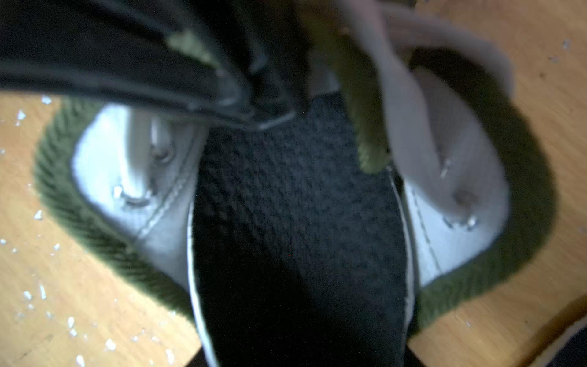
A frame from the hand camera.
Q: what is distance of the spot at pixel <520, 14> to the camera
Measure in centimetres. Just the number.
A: 13.1
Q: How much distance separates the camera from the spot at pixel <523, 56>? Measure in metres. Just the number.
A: 0.131
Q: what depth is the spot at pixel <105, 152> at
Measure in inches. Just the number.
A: 2.0
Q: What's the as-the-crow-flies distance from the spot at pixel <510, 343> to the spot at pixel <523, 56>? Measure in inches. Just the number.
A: 6.7
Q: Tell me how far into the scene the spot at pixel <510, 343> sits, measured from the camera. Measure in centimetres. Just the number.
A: 13.0
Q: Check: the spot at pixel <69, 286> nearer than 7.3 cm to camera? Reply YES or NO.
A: NO
